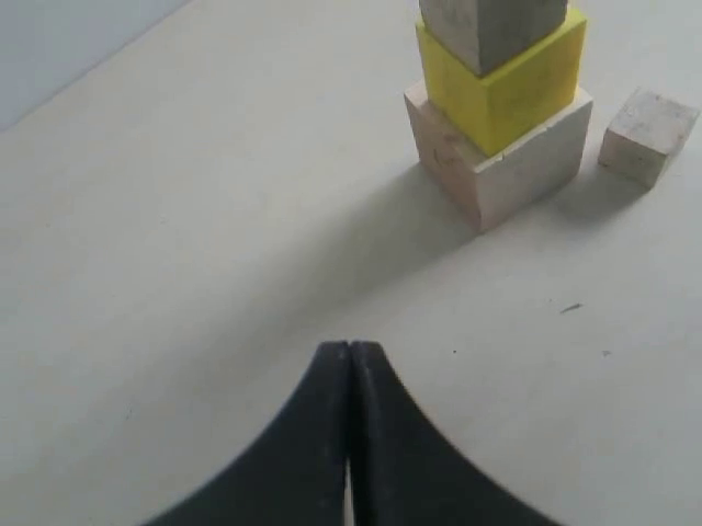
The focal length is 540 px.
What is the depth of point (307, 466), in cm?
7.1
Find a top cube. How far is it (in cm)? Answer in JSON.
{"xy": [486, 33], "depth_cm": 23.8}
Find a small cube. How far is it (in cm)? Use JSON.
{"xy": [652, 128], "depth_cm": 33.4}
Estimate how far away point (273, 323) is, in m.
0.389
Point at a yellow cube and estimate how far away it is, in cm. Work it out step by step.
Pixel: (502, 104)
Edges: (428, 89), (577, 77)
Apparent size = √((577 - 428)² + (89 - 77)²) = 149 px
Real size ≈ 8.1 cm
Distance from the camera = focal length · real size / apparent size = 540 · 8.1 / 149 = 29.4 cm
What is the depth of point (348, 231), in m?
0.406
